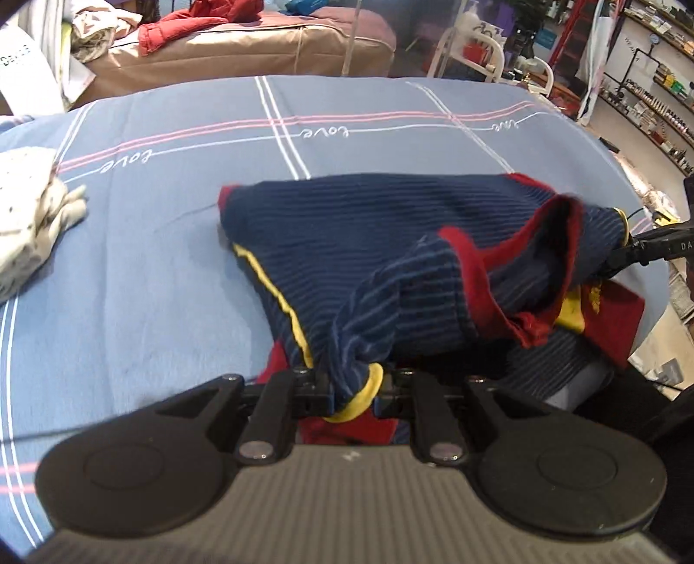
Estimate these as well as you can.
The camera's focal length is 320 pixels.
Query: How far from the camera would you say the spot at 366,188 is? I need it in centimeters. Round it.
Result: Looks like 25cm.
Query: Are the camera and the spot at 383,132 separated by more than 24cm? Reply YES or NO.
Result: YES
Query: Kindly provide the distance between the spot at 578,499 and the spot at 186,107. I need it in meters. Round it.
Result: Roughly 0.50m.
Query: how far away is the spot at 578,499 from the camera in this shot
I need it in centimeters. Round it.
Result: I'd estimate 4cm.
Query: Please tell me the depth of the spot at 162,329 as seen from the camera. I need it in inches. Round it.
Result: Close to 7in.
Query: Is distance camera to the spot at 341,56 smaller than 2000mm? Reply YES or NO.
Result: YES
